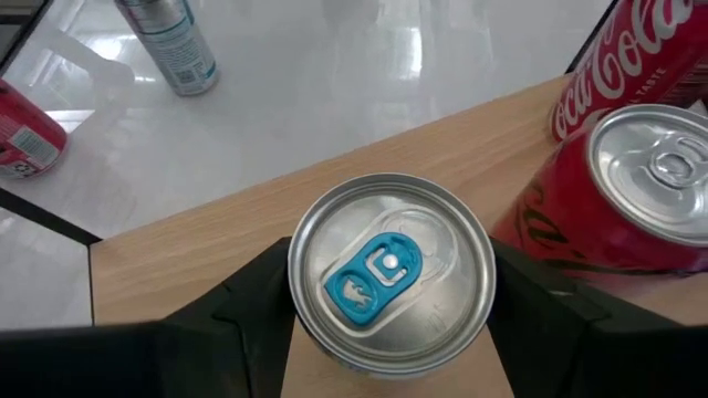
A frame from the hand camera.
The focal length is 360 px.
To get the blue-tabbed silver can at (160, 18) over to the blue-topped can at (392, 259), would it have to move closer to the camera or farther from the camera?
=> Closer
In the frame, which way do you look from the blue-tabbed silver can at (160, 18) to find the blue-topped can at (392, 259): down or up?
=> Down
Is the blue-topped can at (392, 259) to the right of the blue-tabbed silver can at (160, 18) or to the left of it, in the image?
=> Right
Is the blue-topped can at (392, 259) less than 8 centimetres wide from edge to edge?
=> Yes
